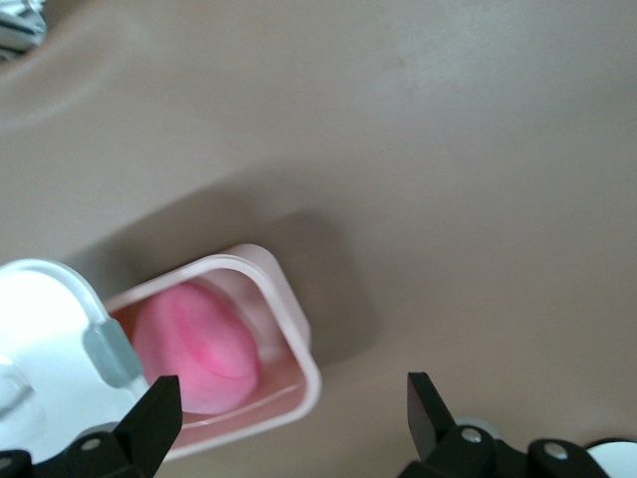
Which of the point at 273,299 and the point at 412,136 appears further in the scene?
the point at 412,136

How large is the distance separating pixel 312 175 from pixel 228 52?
0.628 ft

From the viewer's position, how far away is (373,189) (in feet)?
1.757

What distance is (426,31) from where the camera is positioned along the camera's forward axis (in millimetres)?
471

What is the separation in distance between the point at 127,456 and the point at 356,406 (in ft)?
1.940

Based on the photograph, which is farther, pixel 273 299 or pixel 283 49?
pixel 283 49

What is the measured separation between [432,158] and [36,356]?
0.496m

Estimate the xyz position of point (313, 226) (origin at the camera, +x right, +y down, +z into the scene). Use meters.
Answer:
(-0.011, -0.020, 0.557)

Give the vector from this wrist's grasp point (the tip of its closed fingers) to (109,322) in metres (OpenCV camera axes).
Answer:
(-0.182, 0.015, 0.187)

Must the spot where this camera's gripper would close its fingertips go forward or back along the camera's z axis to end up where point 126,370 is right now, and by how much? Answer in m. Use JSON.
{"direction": "forward", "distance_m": 0.186}

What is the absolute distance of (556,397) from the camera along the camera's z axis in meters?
0.614

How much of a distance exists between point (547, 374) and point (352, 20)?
1.950ft

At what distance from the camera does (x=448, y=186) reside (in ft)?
1.728

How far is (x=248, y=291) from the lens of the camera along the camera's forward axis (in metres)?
0.579

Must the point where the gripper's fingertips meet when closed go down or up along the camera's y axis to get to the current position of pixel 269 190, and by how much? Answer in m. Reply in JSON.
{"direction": "up", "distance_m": 0.130}

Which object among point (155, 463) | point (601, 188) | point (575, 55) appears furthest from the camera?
point (601, 188)

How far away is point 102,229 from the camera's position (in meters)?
0.581

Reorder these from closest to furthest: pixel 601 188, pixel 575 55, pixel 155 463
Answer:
pixel 155 463, pixel 575 55, pixel 601 188

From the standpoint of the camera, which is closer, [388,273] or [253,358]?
[253,358]

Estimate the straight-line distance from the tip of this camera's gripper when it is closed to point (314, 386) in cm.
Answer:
31.5

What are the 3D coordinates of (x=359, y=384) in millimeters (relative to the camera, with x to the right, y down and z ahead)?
(64, 238, 634)

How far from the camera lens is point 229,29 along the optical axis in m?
0.486

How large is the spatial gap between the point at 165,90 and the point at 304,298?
352 millimetres

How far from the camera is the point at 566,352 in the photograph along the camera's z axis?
588 millimetres

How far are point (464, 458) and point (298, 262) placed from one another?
1.595ft

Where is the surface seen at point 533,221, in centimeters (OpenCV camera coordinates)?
(29.6, -2.6, 53.2)

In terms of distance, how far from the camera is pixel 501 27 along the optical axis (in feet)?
1.523
